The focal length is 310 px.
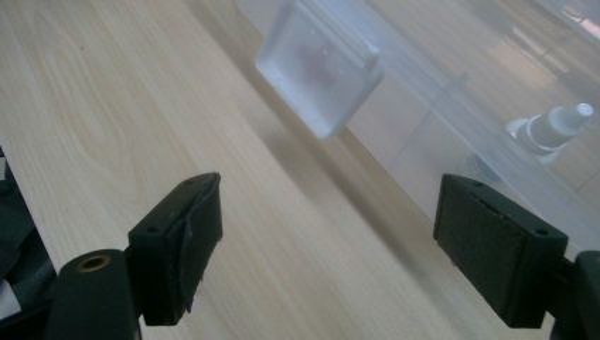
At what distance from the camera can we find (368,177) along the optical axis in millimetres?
214

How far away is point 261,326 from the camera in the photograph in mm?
183

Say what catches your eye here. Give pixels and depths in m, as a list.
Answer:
- latch (319, 67): 0.164 m
- bottle (552, 128): 0.143 m

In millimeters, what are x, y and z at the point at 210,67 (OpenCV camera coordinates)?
(-71, -82, 245)

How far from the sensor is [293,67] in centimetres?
17.3

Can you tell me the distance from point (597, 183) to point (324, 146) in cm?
19.1

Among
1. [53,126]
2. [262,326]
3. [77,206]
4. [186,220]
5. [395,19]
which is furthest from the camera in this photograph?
[395,19]

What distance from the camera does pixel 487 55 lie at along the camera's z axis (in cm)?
24.8

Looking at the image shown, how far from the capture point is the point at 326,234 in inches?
7.91

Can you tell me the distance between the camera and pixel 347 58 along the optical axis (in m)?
0.144

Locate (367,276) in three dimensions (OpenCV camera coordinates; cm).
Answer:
(4.2, 6.7, 19.2)

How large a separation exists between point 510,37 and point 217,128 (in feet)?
0.823

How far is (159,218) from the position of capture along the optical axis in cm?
7.1

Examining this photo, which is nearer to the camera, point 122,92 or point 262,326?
point 262,326

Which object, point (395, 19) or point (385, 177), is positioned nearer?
point (385, 177)

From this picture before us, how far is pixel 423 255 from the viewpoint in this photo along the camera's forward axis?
0.644ft

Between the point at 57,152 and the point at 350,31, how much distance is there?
0.221m

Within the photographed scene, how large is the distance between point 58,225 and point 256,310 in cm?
14.4
